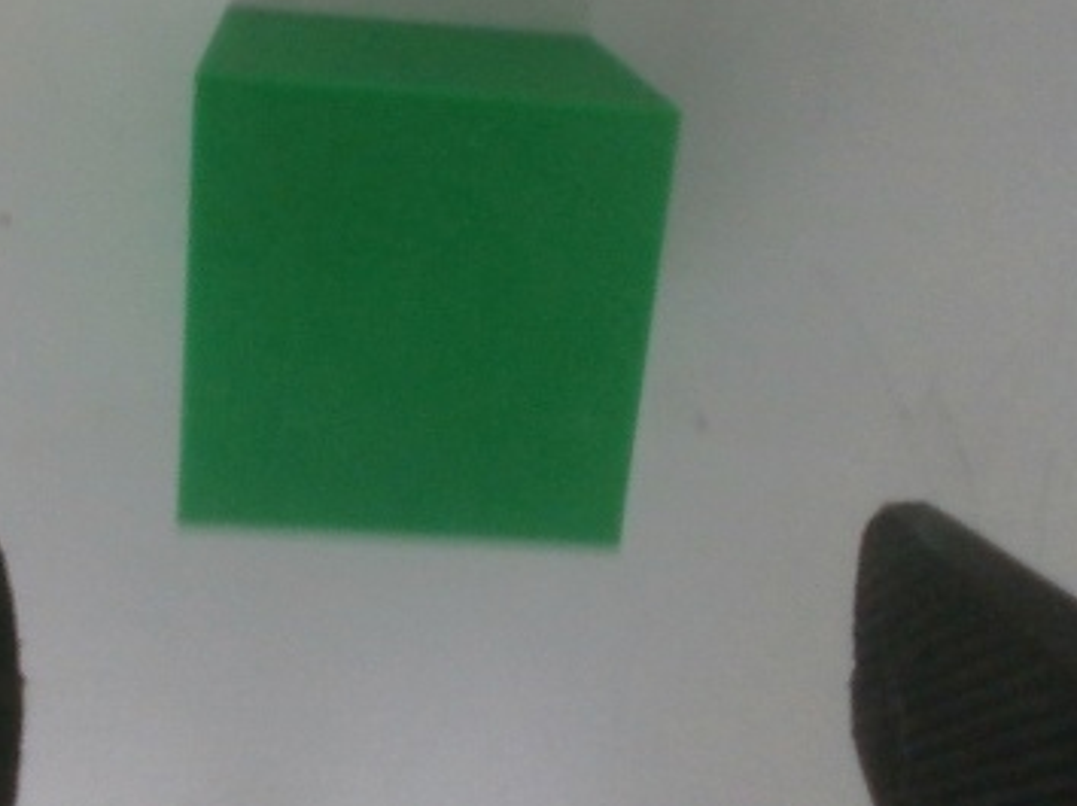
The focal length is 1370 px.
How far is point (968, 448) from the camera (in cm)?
20.6
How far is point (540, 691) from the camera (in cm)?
21.5
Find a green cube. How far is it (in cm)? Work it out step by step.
Pixel: (433, 159)
Endpoints: (189, 264), (651, 288)
Size in pixels = √((651 − 189)² + (288 − 264)²) = 463 px
Physical size ≈ 4.9 cm
Depth = focal length × physical size / size in pixels = 1370 × 4.9 / 463 = 14.5 cm
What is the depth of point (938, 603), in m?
0.10
